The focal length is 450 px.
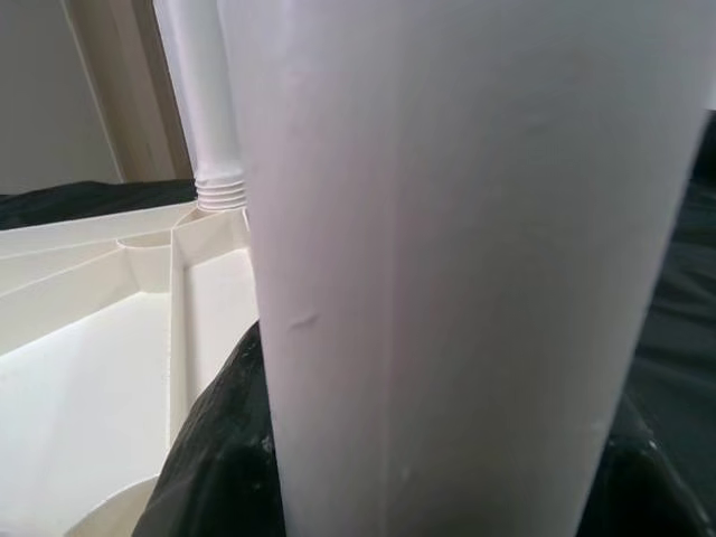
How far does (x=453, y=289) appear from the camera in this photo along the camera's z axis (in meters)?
0.052

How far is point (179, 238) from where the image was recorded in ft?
0.890

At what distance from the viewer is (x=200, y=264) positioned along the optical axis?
0.275 meters

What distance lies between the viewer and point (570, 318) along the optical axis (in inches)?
2.18

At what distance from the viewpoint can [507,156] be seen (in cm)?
4.7

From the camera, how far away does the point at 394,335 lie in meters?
0.055

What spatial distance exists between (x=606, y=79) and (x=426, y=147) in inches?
0.75

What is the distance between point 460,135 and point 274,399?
40 mm

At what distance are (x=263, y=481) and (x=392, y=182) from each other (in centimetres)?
4.2

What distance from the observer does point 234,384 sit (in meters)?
0.063

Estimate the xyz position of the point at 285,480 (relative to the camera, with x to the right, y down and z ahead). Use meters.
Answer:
(-0.010, 0.029, 0.061)

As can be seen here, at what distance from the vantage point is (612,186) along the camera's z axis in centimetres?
5.0

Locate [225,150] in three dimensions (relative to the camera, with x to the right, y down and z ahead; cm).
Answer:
(-8.9, -7.5, 30.2)
